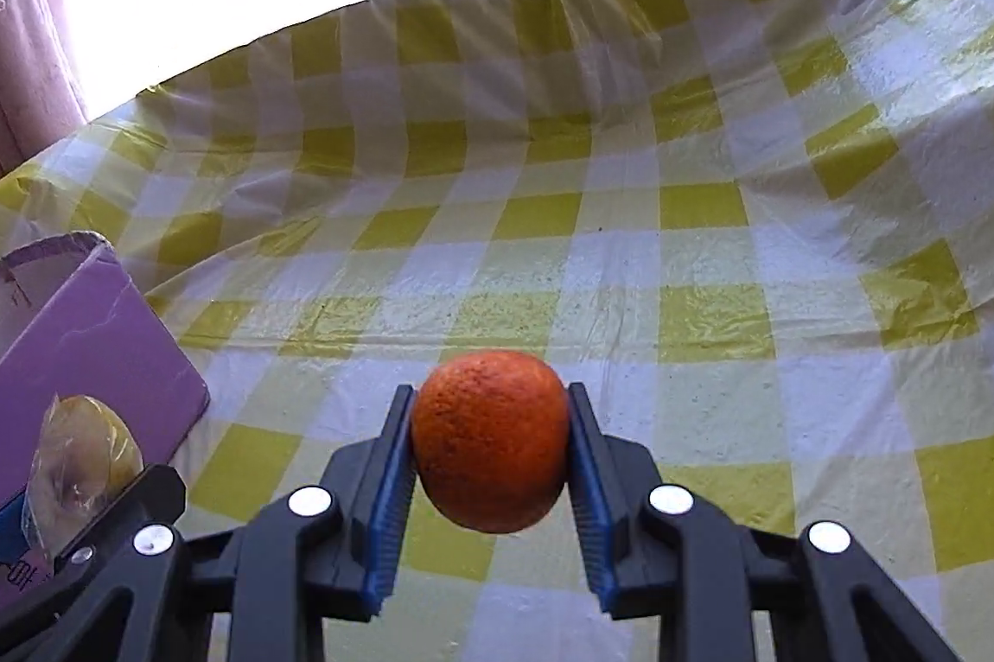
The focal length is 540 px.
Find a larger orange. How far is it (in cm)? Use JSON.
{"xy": [487, 425], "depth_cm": 9.6}
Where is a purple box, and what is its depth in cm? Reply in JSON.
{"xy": [55, 320], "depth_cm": 19.2}
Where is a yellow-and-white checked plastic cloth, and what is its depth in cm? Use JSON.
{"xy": [843, 222], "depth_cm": 26.3}
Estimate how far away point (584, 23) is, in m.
0.42
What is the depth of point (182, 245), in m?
0.43
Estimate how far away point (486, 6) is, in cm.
43.2
